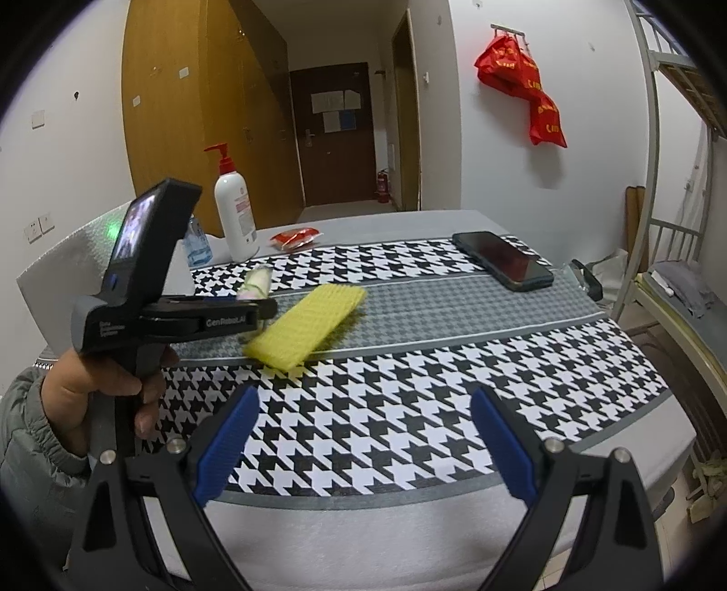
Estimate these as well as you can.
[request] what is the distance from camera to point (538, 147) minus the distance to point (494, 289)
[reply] ~77.0 centimetres.
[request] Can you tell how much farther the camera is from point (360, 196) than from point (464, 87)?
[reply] ~284.4 centimetres.
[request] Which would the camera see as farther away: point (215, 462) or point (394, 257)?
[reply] Point (394, 257).
